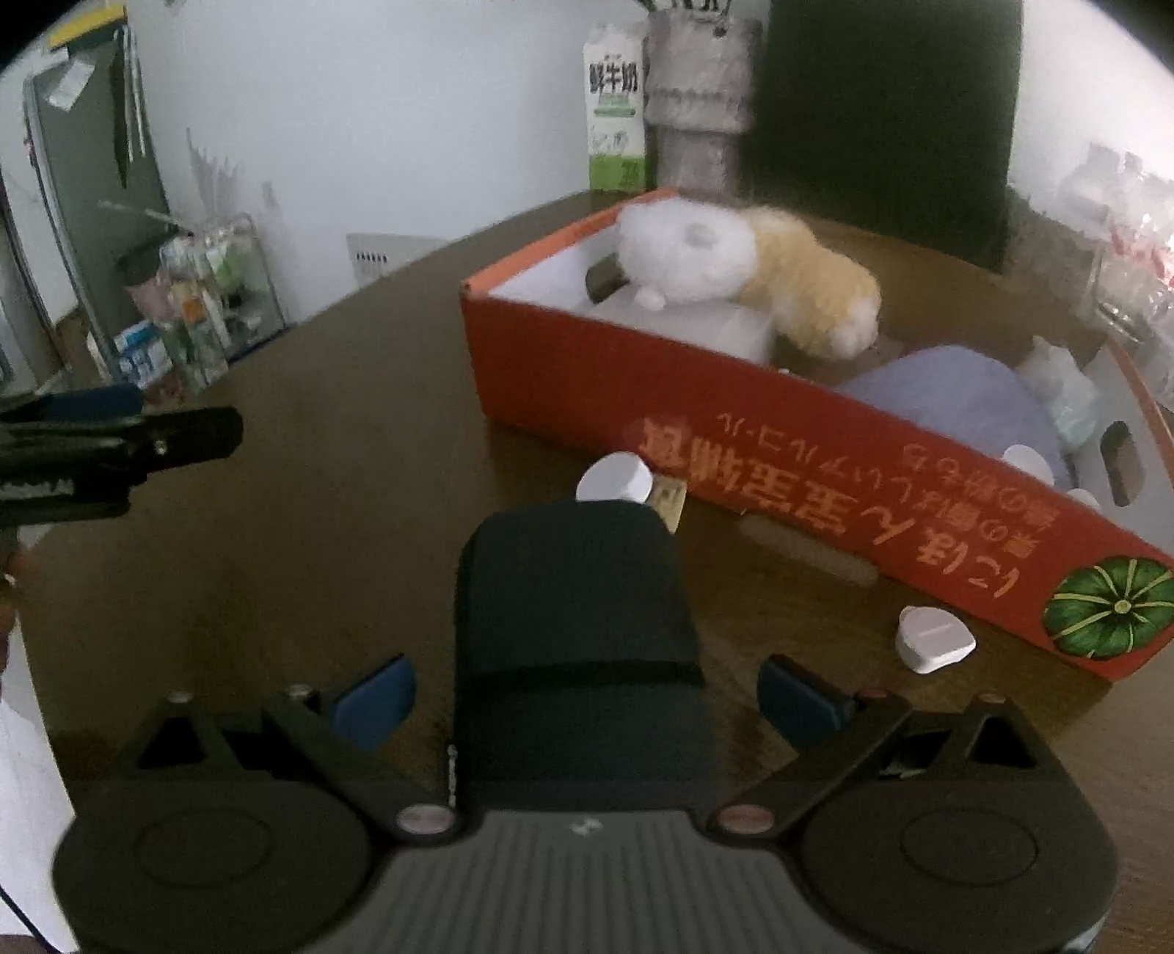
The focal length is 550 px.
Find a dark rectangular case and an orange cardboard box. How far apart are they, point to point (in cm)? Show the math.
Dark rectangular case: at (580, 632), depth ≈ 13.2 cm
Orange cardboard box: at (808, 470), depth ≈ 17.7 cm
Difference across the image ≈ 9.0 cm
Depth difference = 17.7 - 13.2 = 4.5 cm
Distance = √(difference across the image² + depth difference²) = √(9.0² + 4.5²) = 10.1 cm
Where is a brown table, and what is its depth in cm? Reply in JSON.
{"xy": [309, 478], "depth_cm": 25.1}
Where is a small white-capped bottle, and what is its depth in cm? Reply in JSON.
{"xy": [615, 478], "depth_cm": 20.8}
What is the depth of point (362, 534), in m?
0.222
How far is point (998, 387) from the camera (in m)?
0.218
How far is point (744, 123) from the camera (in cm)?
44.5
